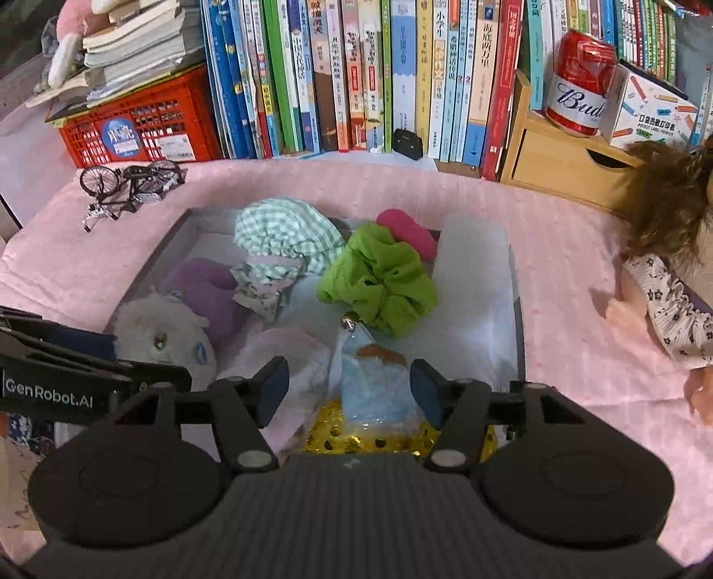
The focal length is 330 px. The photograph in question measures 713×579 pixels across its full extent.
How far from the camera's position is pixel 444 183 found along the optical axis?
0.355 meters

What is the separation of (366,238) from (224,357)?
0.126 meters

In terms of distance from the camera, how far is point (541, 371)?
8.41 inches

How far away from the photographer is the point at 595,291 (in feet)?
0.824

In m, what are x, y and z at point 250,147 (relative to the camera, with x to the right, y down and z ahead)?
(-0.138, -0.183, 0.408)

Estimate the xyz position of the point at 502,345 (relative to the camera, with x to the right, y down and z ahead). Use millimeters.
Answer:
(103, 43, 209)

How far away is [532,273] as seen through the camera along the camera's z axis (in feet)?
0.885

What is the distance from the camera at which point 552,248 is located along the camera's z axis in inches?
11.30

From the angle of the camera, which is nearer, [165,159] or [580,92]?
[580,92]

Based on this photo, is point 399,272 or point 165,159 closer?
point 399,272

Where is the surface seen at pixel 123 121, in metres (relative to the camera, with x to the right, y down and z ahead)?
(-0.347, -0.246, 0.372)

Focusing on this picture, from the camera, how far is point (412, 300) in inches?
8.30

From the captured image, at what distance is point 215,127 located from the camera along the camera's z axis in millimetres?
387

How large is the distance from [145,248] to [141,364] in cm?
23.8

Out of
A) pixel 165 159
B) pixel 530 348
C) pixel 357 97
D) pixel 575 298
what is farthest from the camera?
pixel 165 159

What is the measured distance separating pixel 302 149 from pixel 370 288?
29.5 centimetres

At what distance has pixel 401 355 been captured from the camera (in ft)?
0.677

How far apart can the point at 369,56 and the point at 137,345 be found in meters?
0.361

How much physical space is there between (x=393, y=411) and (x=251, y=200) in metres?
0.283

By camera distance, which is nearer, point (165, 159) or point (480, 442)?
point (480, 442)

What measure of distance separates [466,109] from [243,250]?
296 mm

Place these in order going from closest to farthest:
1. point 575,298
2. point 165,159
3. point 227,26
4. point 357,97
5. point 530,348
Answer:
point 530,348 → point 575,298 → point 227,26 → point 357,97 → point 165,159

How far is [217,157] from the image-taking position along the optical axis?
1.351 feet
